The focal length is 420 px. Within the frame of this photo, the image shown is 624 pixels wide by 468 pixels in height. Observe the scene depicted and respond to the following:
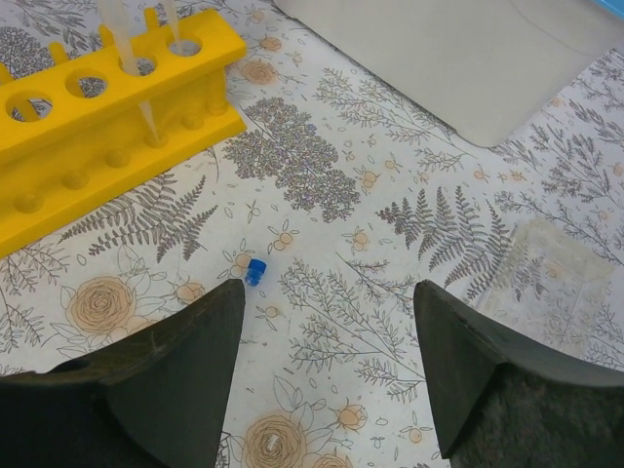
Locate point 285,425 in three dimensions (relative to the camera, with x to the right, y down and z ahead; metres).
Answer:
(-0.017, 0.126, 0.276)

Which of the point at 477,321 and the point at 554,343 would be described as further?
the point at 554,343

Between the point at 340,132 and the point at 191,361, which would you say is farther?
the point at 340,132

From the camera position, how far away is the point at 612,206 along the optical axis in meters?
0.407

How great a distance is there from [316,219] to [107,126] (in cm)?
16.0

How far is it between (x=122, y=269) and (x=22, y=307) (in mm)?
62

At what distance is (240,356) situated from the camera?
28.8 cm

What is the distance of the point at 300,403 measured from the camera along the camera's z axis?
0.928ft

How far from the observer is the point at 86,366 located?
7.6 centimetres

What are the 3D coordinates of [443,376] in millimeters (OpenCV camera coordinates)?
(35, 39, 112)

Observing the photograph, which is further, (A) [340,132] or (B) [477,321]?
(A) [340,132]

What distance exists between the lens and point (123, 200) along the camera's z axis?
0.317 meters

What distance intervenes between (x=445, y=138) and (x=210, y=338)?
1.143 feet

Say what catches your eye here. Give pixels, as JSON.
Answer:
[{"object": "rack", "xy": [59, 145]}]

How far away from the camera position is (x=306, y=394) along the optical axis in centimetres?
28.6

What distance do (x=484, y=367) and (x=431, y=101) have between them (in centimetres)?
35.1

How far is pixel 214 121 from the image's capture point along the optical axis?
0.340 meters

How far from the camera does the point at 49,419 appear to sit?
5.1cm
